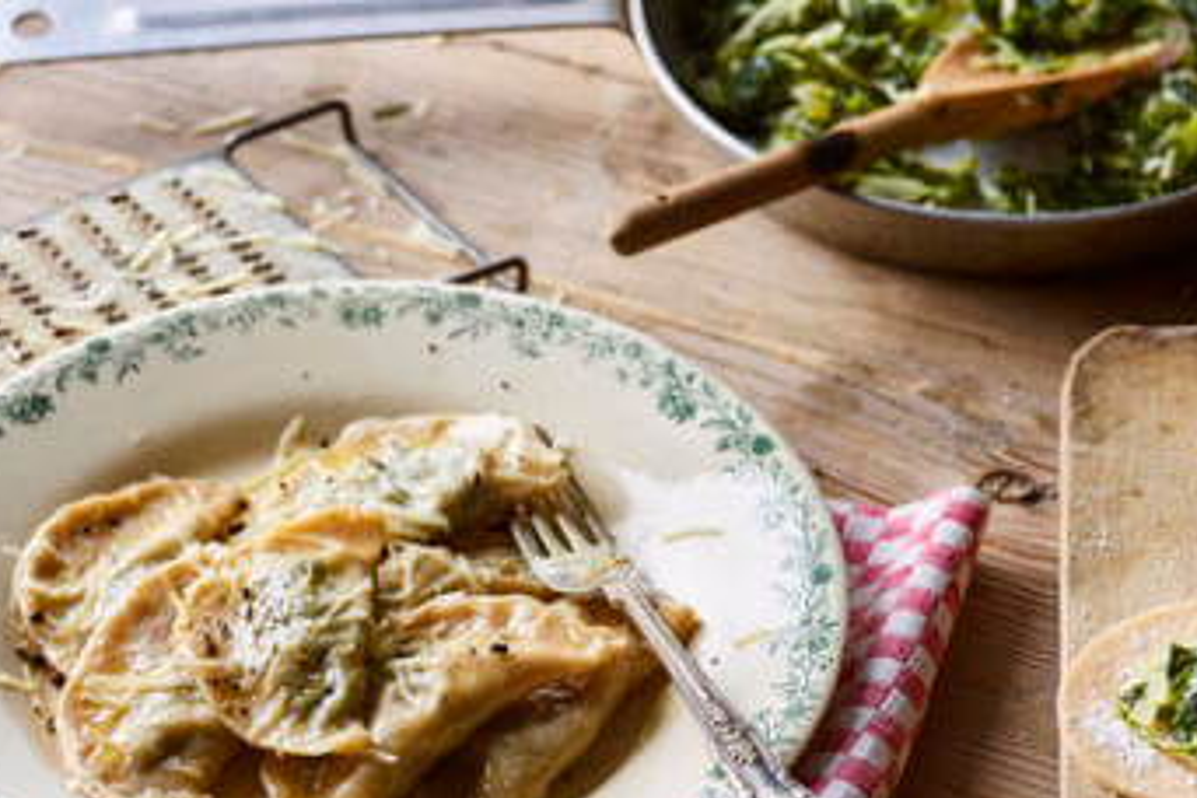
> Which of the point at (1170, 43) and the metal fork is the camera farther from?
the point at (1170, 43)
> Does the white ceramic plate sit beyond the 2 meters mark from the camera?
no
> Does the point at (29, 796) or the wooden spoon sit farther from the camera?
the wooden spoon
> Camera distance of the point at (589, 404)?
0.932 meters
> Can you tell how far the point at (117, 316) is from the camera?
0.971 meters
